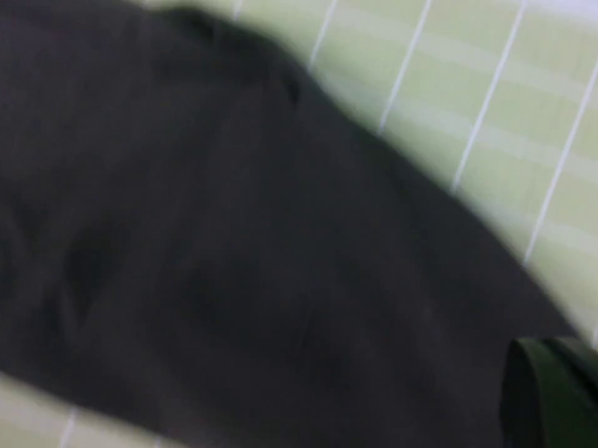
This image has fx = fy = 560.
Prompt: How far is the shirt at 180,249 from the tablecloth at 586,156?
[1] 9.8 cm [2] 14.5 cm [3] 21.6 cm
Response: 3

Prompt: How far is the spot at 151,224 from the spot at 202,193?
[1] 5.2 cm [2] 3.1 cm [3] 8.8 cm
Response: 2

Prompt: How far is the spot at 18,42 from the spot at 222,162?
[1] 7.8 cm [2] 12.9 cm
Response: 2

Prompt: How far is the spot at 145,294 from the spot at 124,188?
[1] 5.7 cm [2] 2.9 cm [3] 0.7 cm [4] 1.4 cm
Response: 1

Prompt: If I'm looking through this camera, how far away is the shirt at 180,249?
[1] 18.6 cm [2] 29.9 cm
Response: 2

